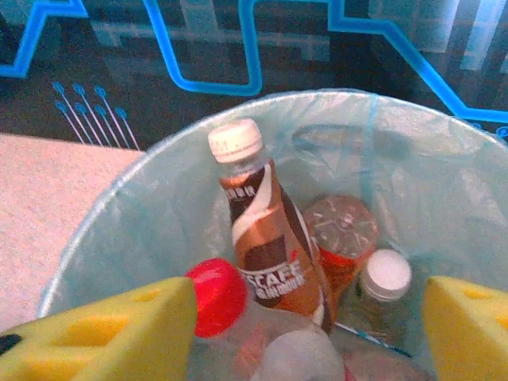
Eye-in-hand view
[request] For the bin at (452, 202) to end up at the brown bottle, does it shift right or left?
[reply] left
[request] Suppose the gripper extends 5 centimeters forward. Do the fingertips end up short of the point level with the brown bottle?
[reply] yep
[request] do the fingertips undershoot the bin at (452, 202) when the gripper goes 20 centimeters forward?
[reply] nope
